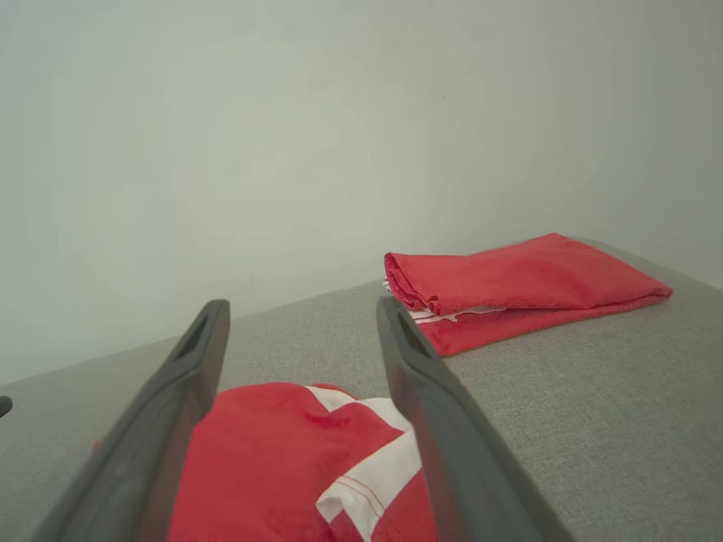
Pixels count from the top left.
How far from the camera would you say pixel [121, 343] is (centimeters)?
65.2 cm

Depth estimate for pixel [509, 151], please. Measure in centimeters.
62.5 cm

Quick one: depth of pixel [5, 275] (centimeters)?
58.8 cm

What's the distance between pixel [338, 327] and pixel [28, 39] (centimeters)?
63.1 cm

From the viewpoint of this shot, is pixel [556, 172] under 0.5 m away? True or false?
False

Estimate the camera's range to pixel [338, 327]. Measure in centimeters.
39.4 cm

